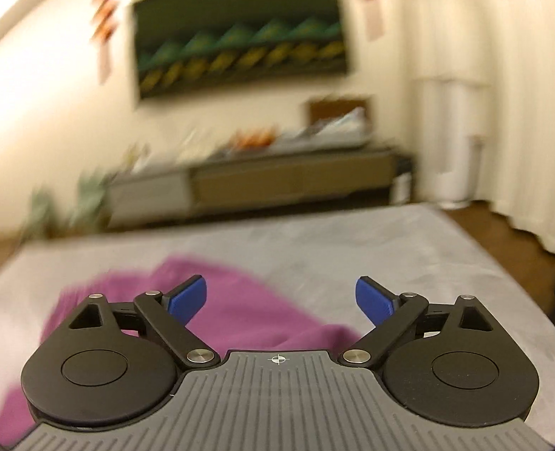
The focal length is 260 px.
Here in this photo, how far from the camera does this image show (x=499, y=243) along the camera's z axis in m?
1.094

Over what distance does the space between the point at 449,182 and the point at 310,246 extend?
1424 millimetres

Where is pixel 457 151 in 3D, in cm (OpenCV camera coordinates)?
(110.0, -45.0, 131.1)

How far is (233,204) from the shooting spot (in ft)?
4.871

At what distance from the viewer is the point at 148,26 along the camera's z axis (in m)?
1.224

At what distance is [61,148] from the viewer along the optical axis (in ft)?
5.266

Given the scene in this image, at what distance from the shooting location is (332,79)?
5.059 ft

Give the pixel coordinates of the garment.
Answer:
(248, 315)

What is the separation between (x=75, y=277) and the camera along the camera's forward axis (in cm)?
45.8

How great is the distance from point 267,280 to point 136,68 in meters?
1.746

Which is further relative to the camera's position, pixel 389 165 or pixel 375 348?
pixel 389 165

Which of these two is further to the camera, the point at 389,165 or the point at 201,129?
the point at 201,129

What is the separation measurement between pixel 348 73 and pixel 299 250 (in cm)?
144.3

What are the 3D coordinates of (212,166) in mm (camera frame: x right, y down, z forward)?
(-352, -323, 1394)

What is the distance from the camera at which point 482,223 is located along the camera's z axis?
1295 millimetres

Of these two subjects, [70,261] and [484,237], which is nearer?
[70,261]

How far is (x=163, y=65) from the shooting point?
4.493 ft

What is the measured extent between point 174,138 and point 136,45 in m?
0.756
